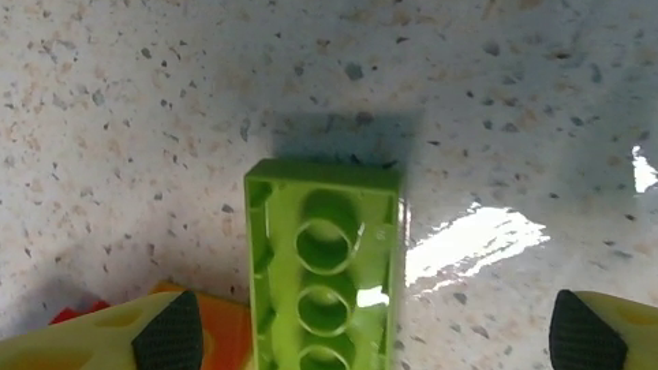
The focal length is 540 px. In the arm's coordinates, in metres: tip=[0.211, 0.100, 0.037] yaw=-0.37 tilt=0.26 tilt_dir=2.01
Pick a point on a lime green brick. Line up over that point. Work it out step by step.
Lime green brick: at (325, 314)
Spot straight below the gripper: (393, 260)
Gap right in the picture ~ -0.015 m
Gap up in the picture ~ -0.014 m
Picture right, in the arm's axes = (cos(yaw), sin(yaw)) = (cos(-0.37), sin(-0.37)) = (0.932, -0.362)
Picture up, in the arm's axes = (-sin(yaw), cos(yaw)) = (0.362, 0.932)
Move = gap right * picture right + gap up * picture up = -0.015 * (0.932, -0.362) + (-0.014) * (0.362, 0.932) = (-0.019, -0.008) m
Target = tip + move = (0.211, 0.100) + (-0.019, -0.008) = (0.192, 0.092) m
Distance to move = sqrt((-0.019)**2 + (-0.008)**2) = 0.021 m
Lined up to begin with (within 0.02 m)? 0.021 >= 0.02, so no
